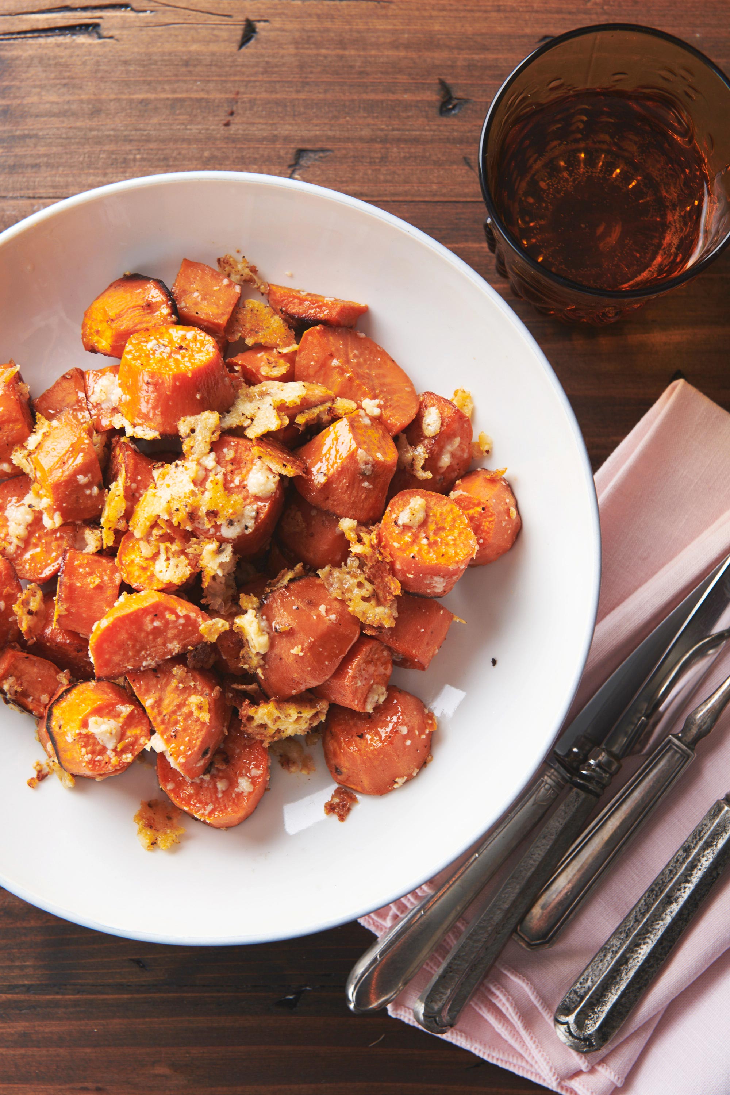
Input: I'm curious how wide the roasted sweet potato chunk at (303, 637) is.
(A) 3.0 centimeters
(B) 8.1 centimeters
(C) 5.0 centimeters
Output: A
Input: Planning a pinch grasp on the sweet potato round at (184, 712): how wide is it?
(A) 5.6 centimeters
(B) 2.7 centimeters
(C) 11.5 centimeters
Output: B
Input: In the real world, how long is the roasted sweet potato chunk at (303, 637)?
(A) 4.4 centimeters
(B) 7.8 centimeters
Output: A
